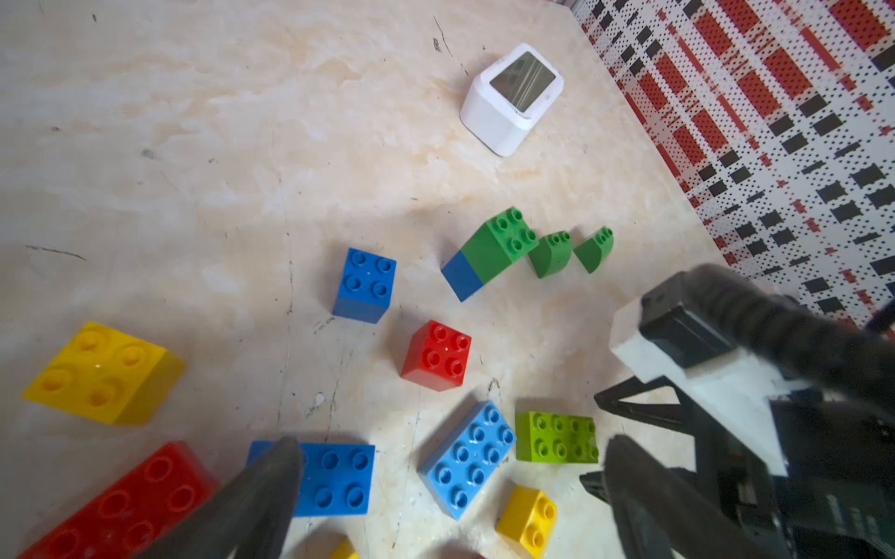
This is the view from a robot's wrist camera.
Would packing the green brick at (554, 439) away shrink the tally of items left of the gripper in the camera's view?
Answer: No
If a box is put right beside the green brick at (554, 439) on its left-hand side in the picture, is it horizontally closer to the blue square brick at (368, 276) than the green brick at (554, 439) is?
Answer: Yes
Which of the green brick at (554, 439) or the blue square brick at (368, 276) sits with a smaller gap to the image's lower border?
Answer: The green brick
